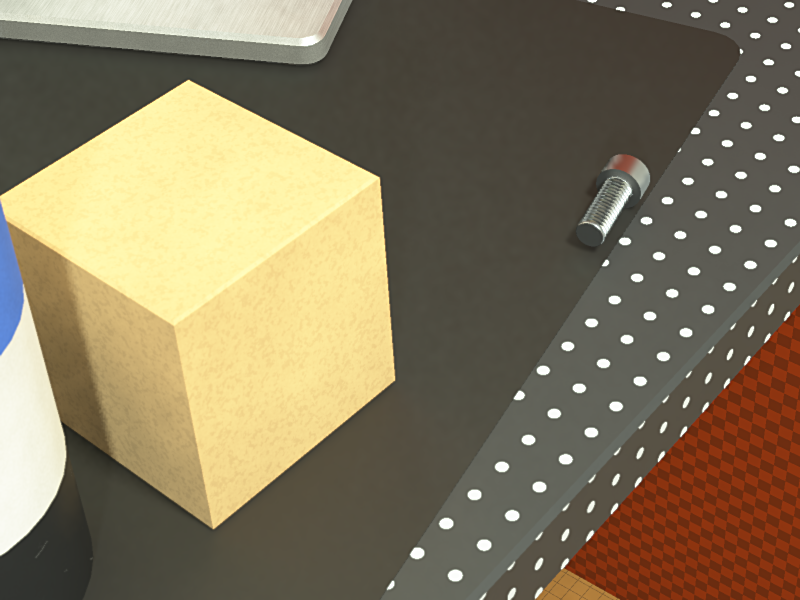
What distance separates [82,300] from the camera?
432 mm

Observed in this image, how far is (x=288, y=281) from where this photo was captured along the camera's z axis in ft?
1.41

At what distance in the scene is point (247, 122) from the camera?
0.46 metres

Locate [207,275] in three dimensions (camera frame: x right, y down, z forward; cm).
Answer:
(-4.8, -0.6, 41.5)

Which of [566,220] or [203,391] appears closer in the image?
[203,391]

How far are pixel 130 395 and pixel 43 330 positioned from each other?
0.117 feet

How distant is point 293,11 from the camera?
626mm

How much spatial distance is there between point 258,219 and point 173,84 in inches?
7.84

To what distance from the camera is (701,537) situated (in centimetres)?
114.4

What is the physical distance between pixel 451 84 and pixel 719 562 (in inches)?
24.87

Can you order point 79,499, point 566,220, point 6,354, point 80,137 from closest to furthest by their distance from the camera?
point 6,354 → point 79,499 → point 566,220 → point 80,137

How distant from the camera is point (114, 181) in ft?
1.46

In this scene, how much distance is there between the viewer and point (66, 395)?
47.4 centimetres

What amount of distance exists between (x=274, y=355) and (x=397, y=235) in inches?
4.47

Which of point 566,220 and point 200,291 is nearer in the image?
point 200,291

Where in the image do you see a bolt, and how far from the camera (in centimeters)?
(613, 197), 53.4 centimeters

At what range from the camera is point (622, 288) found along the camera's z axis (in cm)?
51.9

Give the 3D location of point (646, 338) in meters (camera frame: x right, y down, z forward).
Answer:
(0.074, 0.012, 0.502)
